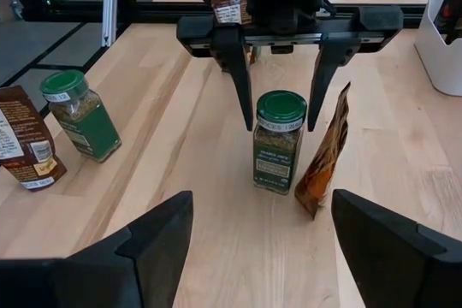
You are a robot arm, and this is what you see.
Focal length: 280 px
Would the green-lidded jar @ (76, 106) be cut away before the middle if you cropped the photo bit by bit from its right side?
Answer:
No
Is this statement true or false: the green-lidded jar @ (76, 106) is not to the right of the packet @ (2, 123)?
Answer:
False
